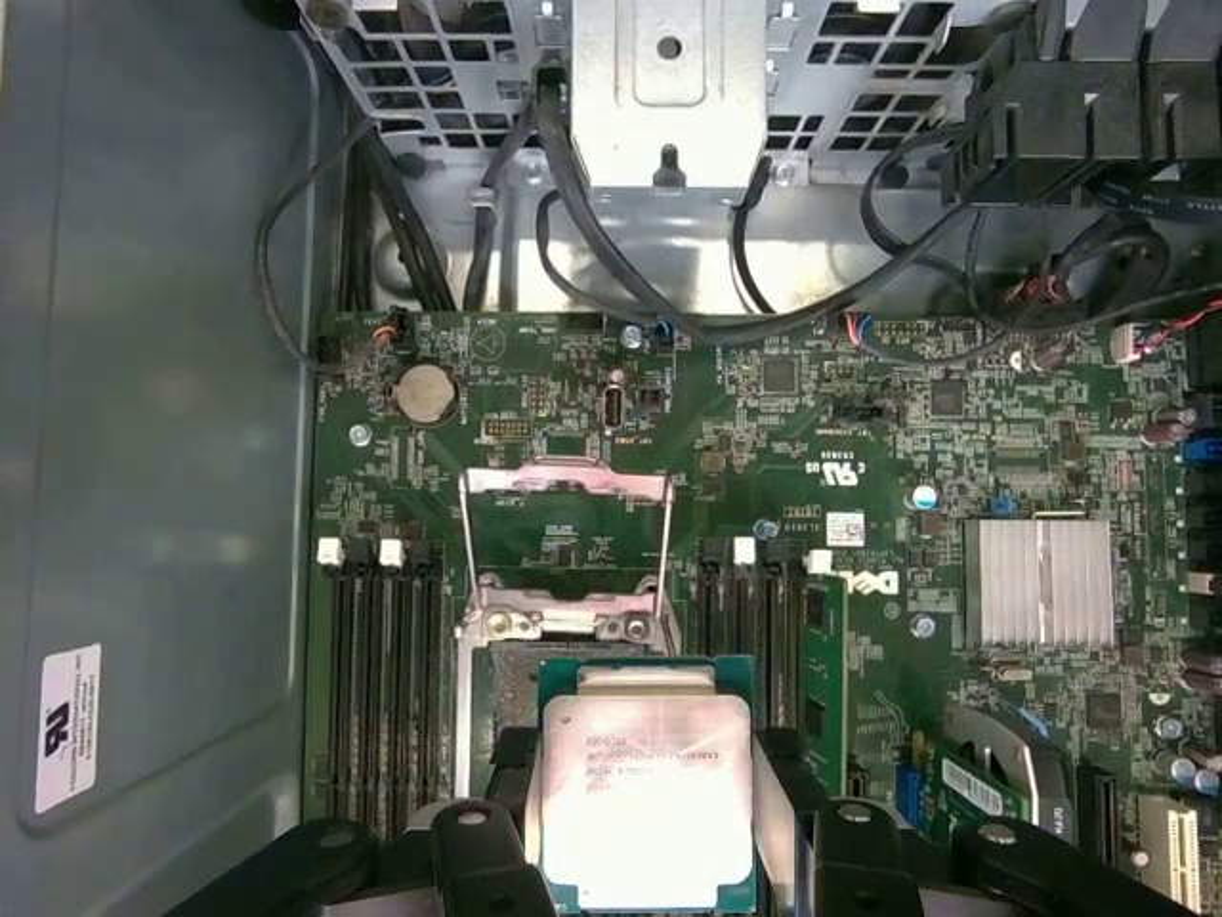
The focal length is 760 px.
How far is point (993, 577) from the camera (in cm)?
24.7
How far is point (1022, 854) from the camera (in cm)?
10.2
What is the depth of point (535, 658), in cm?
25.5
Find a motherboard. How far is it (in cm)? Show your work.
Position in the image: (940, 553)
Edge pixels: (311, 593), (1198, 622)
Span in the image = √((1198 − 311)² + (622 − 593)²) = 887 px
Physical span ≈ 30.3 cm
Distance = focal length × physical span / span in the image = 760 × 30.3 / 887 = 26.0 cm
